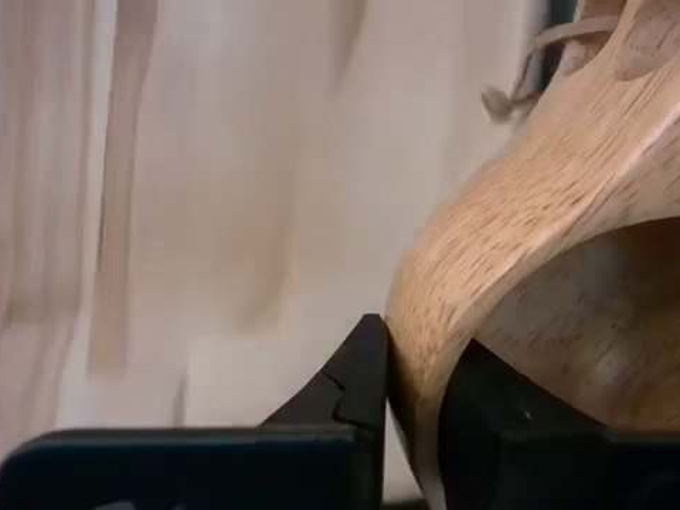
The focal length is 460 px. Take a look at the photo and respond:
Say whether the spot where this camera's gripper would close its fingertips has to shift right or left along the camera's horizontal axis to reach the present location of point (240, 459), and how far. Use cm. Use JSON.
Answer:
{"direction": "left", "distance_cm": 2.5}

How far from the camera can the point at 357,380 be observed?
0.07m

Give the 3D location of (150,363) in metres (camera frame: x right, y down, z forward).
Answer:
(-0.089, 0.051, 0.222)

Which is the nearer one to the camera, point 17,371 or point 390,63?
point 17,371

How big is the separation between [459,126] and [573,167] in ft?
0.66

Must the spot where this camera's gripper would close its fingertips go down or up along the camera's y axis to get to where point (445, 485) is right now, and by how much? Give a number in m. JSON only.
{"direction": "down", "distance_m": 0.020}

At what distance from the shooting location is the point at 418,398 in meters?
0.08

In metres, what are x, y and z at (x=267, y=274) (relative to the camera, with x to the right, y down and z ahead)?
(-0.036, 0.010, 0.235)

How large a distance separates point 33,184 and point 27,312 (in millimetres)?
55

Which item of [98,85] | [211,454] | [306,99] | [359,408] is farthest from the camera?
[306,99]

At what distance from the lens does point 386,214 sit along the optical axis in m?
0.26

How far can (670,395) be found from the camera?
0.11 meters

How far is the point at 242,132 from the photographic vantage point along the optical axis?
223 mm

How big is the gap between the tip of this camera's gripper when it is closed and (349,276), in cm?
14.4

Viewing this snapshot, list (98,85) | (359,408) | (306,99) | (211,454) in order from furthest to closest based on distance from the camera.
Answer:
(306,99)
(98,85)
(359,408)
(211,454)

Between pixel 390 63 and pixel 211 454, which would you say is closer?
pixel 211 454

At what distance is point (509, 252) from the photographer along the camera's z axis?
72 millimetres

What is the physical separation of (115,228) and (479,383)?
7.43 inches

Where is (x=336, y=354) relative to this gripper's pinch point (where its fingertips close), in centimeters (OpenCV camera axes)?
(-1.8, -0.2, -2.6)

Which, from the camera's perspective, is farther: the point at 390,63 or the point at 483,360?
the point at 390,63

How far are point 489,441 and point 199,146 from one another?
0.20 metres

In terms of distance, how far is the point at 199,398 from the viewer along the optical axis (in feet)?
0.76

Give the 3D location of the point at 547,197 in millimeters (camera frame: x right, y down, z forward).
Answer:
(34, -9, 74)

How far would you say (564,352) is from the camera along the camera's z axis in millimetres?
111

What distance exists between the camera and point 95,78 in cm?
20.2

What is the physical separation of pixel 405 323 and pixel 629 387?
7.1cm
